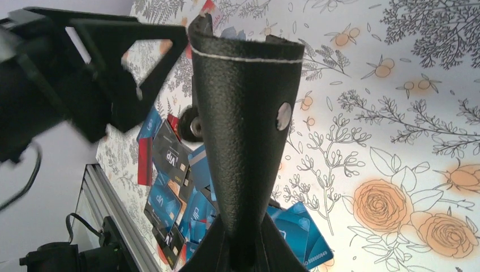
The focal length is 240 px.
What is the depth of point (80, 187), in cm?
67.8
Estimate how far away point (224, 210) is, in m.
0.067
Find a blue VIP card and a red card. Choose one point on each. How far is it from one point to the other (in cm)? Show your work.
Blue VIP card: pixel (318, 253), depth ≈ 21.1 cm
Red card: pixel (145, 141), depth ≈ 44.3 cm
Difference in the image plane ≈ 26.0 cm
Depth difference = 44.3 - 21.1 = 23.2 cm
Total distance = sqrt(difference in the image plane^2 + depth difference^2) = sqrt(26.0^2 + 23.2^2) = 34.8 cm
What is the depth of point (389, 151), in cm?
18.2
